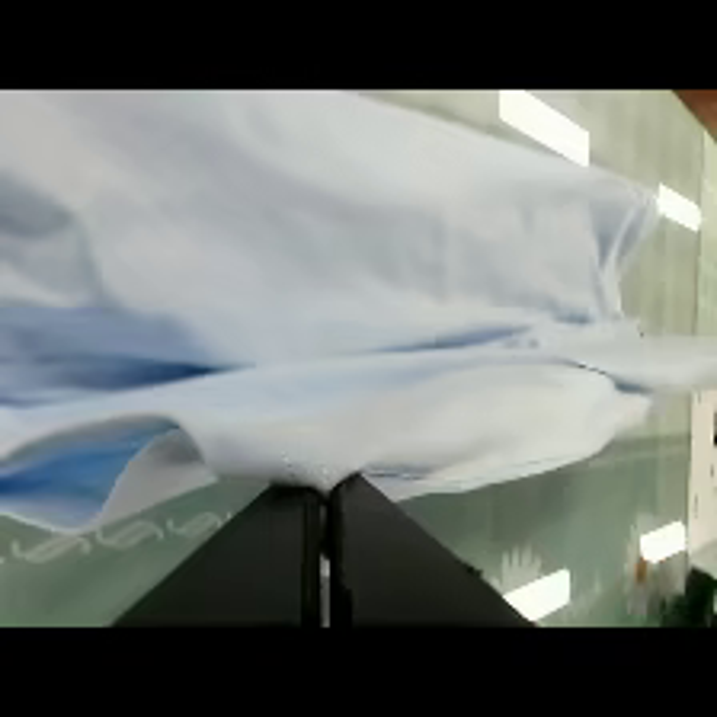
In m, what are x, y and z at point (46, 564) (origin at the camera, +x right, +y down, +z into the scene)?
(-0.102, 0.069, 0.272)

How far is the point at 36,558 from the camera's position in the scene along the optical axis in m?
0.269

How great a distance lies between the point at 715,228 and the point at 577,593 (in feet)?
1.748

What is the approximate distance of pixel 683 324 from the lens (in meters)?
0.863

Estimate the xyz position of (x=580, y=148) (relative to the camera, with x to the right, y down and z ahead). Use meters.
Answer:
(0.203, -0.183, 0.633)

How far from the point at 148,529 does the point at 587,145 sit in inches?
19.98

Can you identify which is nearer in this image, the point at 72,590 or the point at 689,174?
the point at 72,590

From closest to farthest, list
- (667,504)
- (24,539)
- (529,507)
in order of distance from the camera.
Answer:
(24,539)
(529,507)
(667,504)

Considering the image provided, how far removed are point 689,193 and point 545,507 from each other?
18.31 inches

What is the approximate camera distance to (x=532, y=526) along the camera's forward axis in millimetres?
593

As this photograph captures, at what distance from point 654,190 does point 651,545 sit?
368 mm

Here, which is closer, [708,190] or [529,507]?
[529,507]

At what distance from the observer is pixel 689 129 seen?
2.815 feet

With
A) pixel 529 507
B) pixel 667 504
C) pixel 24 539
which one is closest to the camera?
pixel 24 539

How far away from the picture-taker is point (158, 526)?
30.9 centimetres

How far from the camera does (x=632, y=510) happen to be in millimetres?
761

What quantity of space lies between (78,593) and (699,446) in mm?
837

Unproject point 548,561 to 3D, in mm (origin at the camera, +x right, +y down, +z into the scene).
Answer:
(172, 153, 617)

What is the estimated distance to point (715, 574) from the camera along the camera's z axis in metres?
0.972

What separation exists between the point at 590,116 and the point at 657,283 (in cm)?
22.2

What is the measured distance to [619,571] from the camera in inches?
29.12

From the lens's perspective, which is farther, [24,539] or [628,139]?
[628,139]

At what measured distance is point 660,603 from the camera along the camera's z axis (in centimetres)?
83.8
